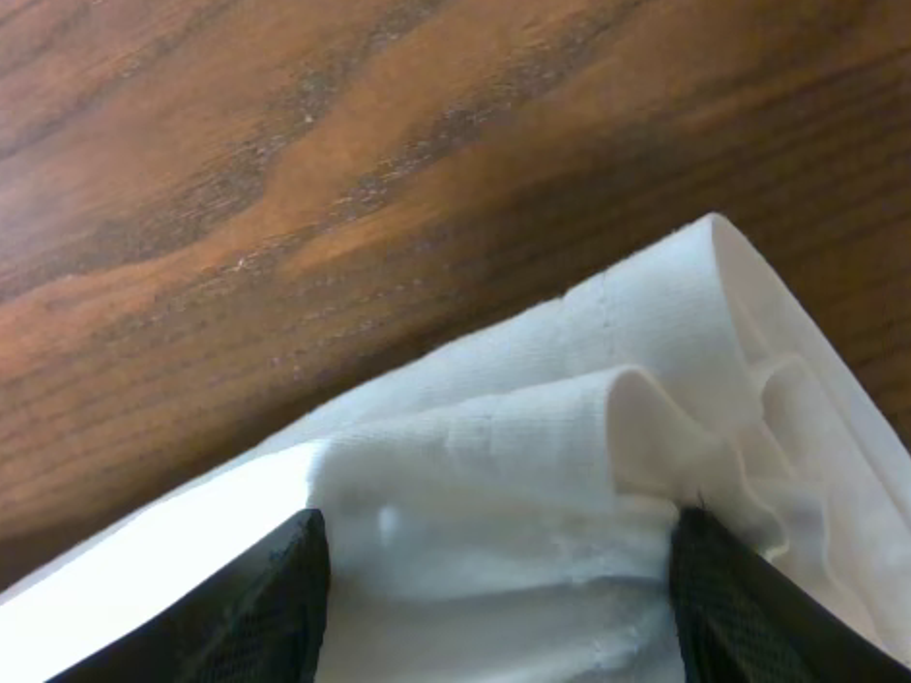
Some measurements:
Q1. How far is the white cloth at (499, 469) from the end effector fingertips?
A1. 1.5 centimeters

